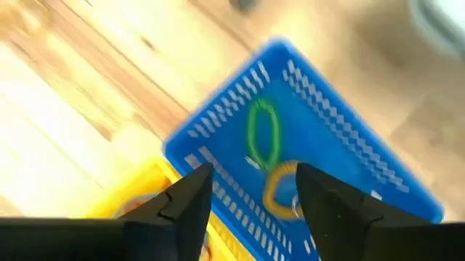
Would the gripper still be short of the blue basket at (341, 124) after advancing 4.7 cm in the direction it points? Yes.
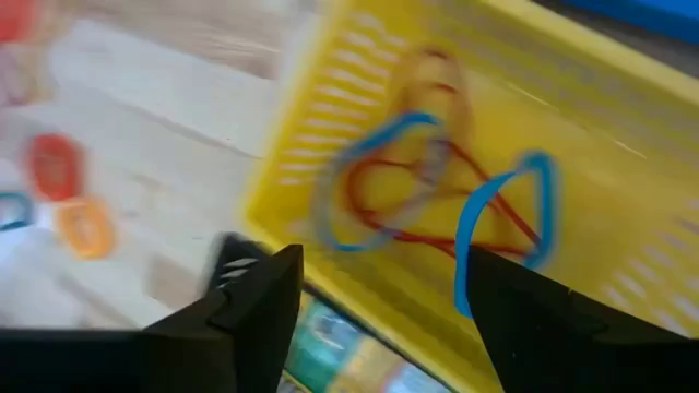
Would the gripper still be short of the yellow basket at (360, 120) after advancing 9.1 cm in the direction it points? No.
